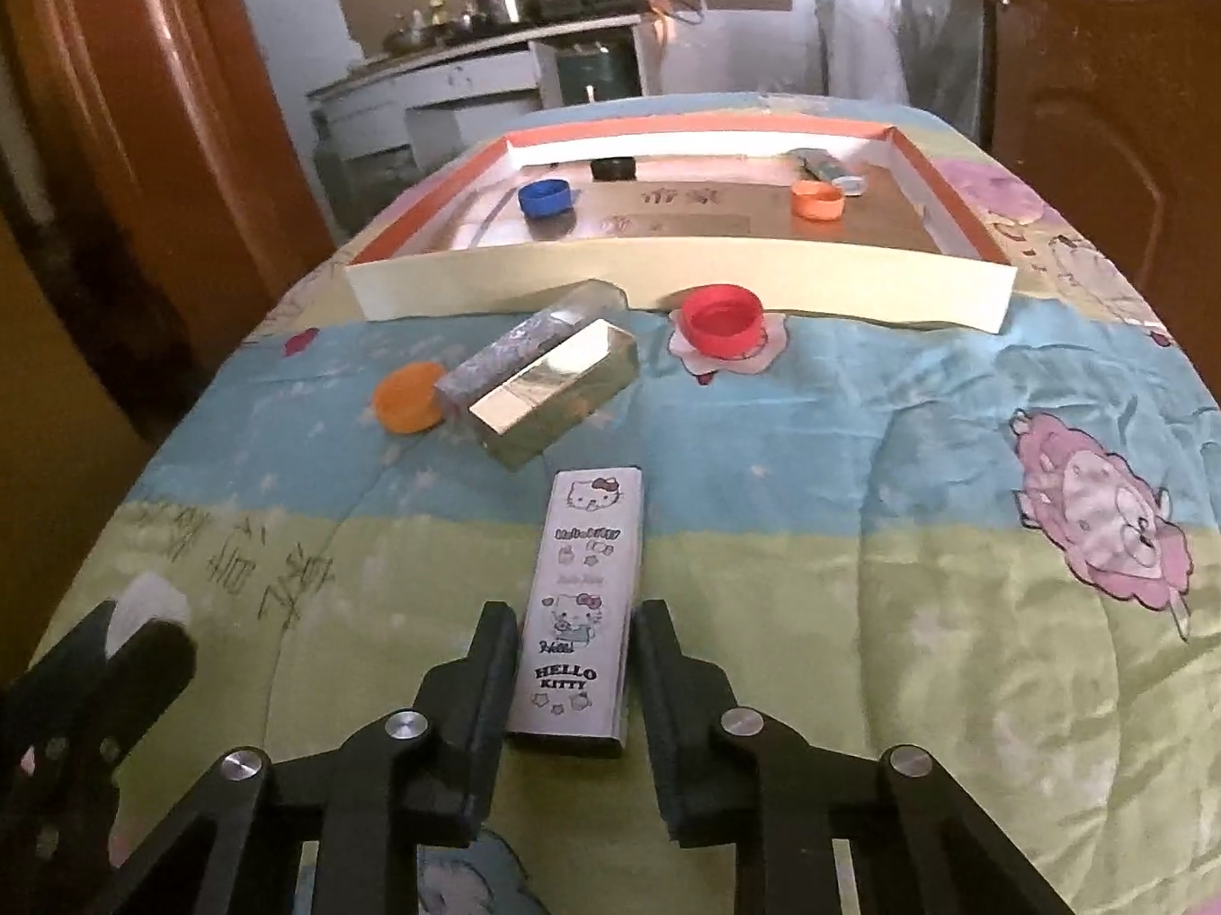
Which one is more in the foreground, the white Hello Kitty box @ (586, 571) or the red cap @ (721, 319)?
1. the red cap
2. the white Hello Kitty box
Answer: 2
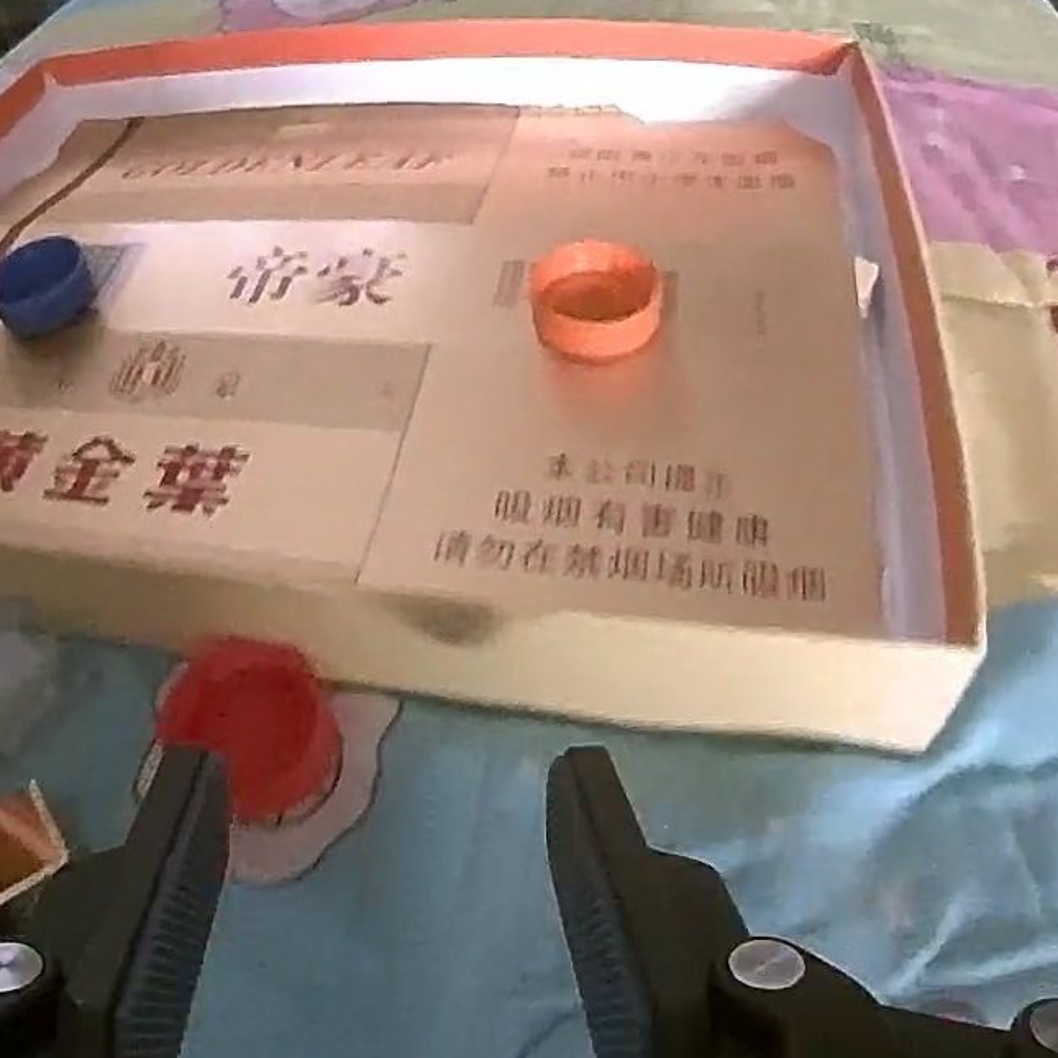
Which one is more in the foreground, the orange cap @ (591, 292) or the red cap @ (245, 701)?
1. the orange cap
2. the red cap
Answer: 2
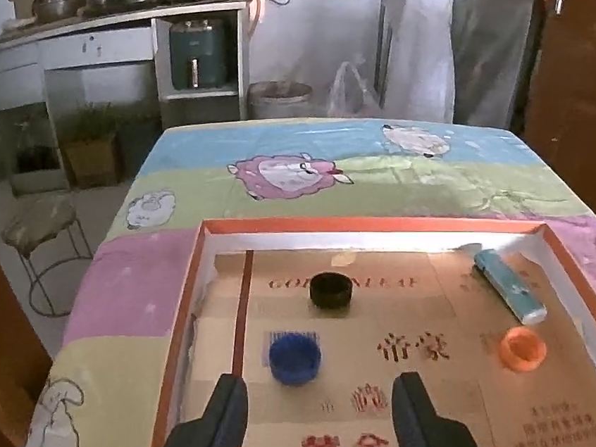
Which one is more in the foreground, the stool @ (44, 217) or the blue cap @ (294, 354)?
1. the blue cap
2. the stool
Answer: 1
